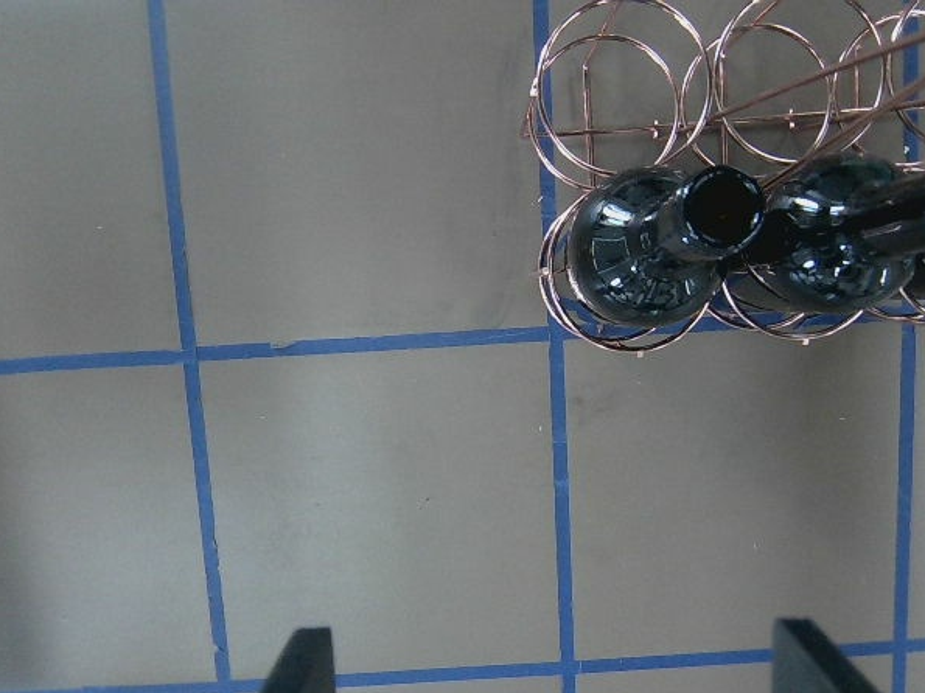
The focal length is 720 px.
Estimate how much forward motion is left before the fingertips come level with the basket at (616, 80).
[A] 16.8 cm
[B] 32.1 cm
B
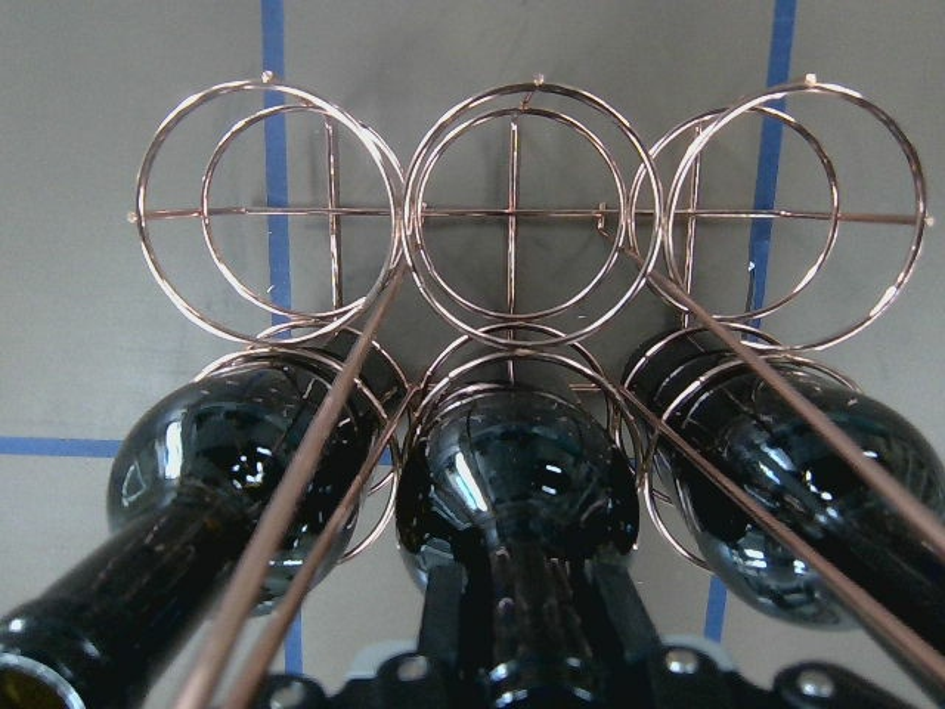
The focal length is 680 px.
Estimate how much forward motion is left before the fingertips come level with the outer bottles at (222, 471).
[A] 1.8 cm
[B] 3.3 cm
A
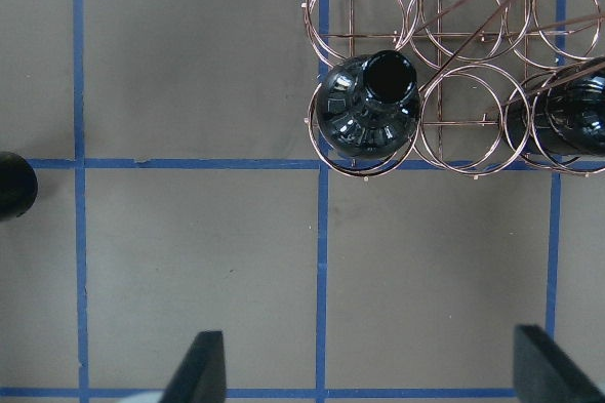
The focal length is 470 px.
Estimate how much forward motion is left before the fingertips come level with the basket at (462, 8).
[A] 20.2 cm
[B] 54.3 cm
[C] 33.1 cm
C
